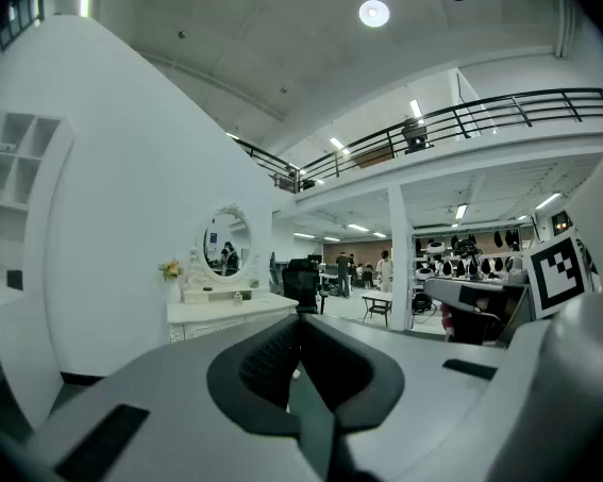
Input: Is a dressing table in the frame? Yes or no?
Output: yes
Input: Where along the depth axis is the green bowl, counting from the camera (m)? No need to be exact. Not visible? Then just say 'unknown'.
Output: unknown
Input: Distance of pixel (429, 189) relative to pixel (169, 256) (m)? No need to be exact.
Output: 4.1 m
